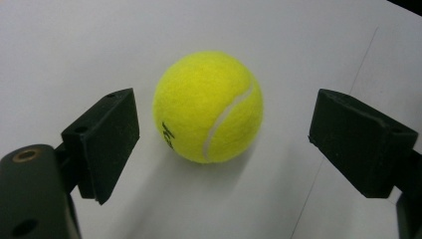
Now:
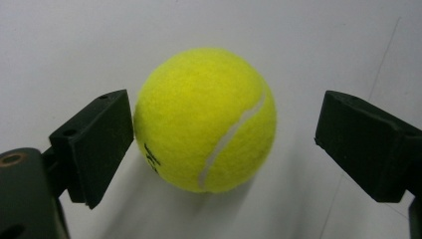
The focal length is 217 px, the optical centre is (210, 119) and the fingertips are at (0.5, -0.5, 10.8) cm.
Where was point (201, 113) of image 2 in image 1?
[204, 97]
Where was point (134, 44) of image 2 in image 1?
[148, 50]
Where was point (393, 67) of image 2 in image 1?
[371, 69]
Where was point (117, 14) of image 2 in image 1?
[133, 26]
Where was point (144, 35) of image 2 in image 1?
[157, 43]
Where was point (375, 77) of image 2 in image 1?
[355, 77]
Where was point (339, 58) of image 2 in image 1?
[324, 61]
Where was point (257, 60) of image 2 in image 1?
[252, 64]
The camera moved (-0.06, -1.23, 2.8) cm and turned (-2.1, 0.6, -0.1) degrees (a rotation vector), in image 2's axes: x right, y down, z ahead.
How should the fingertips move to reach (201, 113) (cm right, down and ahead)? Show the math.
Match in image 1: (204, 97)
Lens distortion: small
With the camera's turn undone = (204, 97) rotated by (2.1, -0.6, 0.1) degrees = (202, 89)
Parallax in y = 89 - 113 = -24 px
Pixels from centre = 89 - 119 = -30 px
Depth = (focal length * move down - pixels from centre * move ahead) / parallax = (217 * (-1.23) - (-30) * 2.8) / (-24) = (-266.91 - (-84)) / (-24) = -182.91 / (-24) = 7.6 cm
Right of the camera = (x - centre x) * depth / focal length = (201 - 210) * 7.6 / 217 = -0.3 cm
Down from the camera = (y - centre y) * depth / focal length = (113 - 119) * 7.6 / 217 = -0.2 cm
Offset = (right, down, depth) - fingertips = (-0.3, -0.2, 7.6) - (0.5, -0.5, 10.8) = (-0.8, 0.3, -3.2) cm
Between the fingers? maybe
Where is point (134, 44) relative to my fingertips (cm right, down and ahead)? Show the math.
Match in image 1: (148, 50)
Lens distortion: small
With the camera's turn undone = (148, 50) rotated by (2.1, -0.6, 0.1) degrees = (145, 41)
Parallax in x = 145 - 134 = 11 px
Pixels from centre = 145 - 210 = -65 px
Depth = (focal length * move right - pixels from centre * move ahead) / parallax = (217 * (-0.06) - (-65) * 2.8) / 11 = (-13.02 - (-182)) / 11 = 168.98 / 11 = 15.4 cm
Right of the camera = (x - centre x) * depth / focal length = (134 - 210) * 15.4 / 217 = -5.4 cm
Down from the camera = (y - centre y) * depth / focal length = (44 - 119) * 15.4 / 217 = -5.3 cm
Offset = (right, down, depth) - fingertips = (-5.4, -5.3, 15.4) - (0.5, -0.5, 10.8) = (-5.9, -4.8, 4.6) cm
Between the fingers? no
